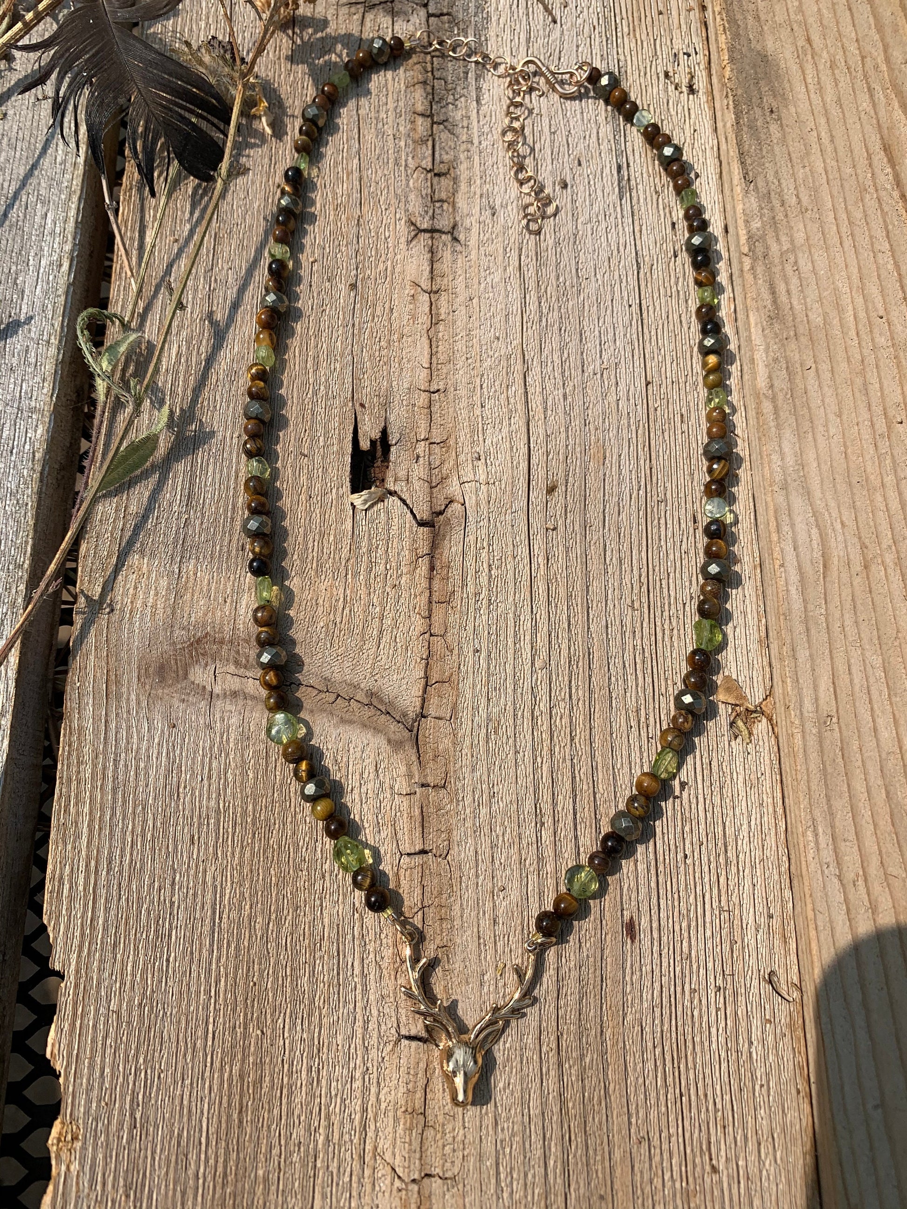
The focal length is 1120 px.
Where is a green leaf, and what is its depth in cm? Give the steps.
Location: (134, 454)
Edge pixels: (100, 491), (168, 409)
Span in the image = √((168 - 100)² + (491 - 409)²) = 107 px
Actual span ≈ 2.2 cm
Distance from the camera = focal length × actual span / span in the image = 1120 × 2.2 / 107 = 23.0 cm
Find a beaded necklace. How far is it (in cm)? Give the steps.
Location: (715, 525)
Edge pixels: (468, 1098), (497, 61)
Span in the image = √((497 - 468)² + (1098 - 61)²) = 1037 px
Actual span ≈ 21.5 cm
Distance from the camera = focal length × actual span / span in the image = 1120 × 21.5 / 1037 = 23.2 cm
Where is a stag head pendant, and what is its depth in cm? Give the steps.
Location: (457, 1041)
Edge pixels: (410, 943), (472, 1102)
Span in the image = √((472 - 410)² + (1102 - 943)²) = 171 px
Actual span ≈ 3.1 cm
Distance from the camera = focal length × actual span / span in the image = 1120 × 3.1 / 171 = 20.3 cm
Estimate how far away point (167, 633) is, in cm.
22.8
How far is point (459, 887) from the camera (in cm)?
21.9
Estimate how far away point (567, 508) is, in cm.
24.1
